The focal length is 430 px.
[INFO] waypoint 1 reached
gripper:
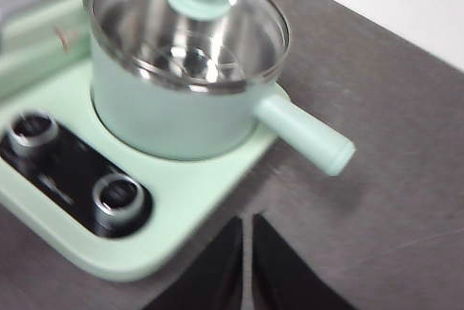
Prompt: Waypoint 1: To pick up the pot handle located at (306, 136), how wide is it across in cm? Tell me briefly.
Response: Somewhere near 2.9 centimeters.

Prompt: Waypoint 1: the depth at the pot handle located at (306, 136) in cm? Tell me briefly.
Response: I'd say 32.4 centimeters.

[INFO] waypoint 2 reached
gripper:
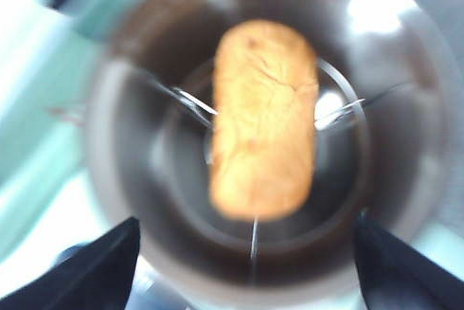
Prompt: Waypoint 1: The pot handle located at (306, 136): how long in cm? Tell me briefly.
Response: Best guess, 8.1 centimeters.

